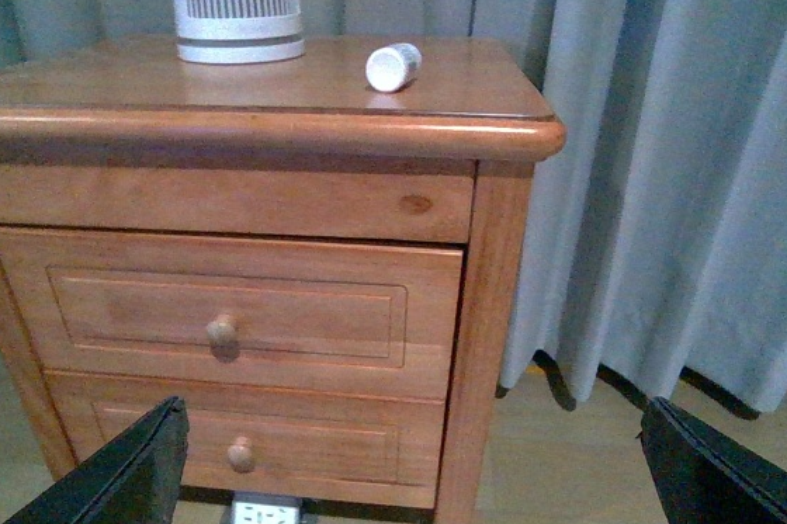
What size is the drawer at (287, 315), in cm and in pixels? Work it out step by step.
Actual size ≈ 36.8 cm
Opposite edges: (17, 299), (454, 325)
Apparent size = √((454 - 17)² + (325 - 299)²) = 438 px
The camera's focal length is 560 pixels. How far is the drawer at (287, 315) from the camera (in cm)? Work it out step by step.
Distance from the camera = focal length · actual size / apparent size = 560 · 36.8 / 438 = 47.1 cm
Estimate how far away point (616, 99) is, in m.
0.677
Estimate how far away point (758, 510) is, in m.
0.074
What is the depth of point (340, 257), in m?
0.417
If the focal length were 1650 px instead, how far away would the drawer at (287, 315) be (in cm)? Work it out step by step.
Distance from the camera = focal length · actual size / apparent size = 1650 · 36.8 / 438 = 138.6 cm
